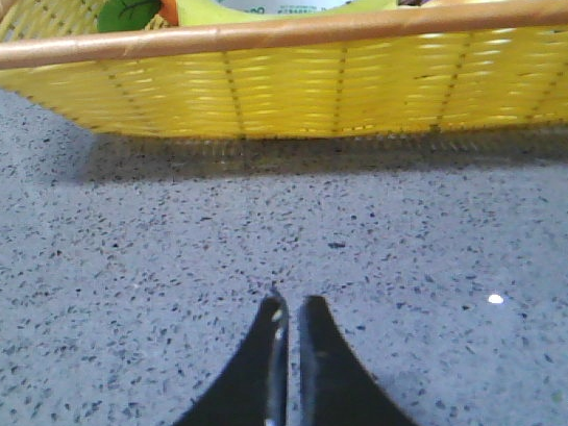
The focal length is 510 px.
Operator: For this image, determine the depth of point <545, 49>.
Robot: 18.7 cm
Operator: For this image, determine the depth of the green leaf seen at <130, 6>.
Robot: 32.7 cm
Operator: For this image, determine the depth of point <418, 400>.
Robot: 14.9 cm
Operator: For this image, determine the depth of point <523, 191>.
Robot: 21.6 cm
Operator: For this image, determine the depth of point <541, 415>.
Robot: 14.4 cm
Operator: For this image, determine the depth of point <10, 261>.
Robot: 19.9 cm
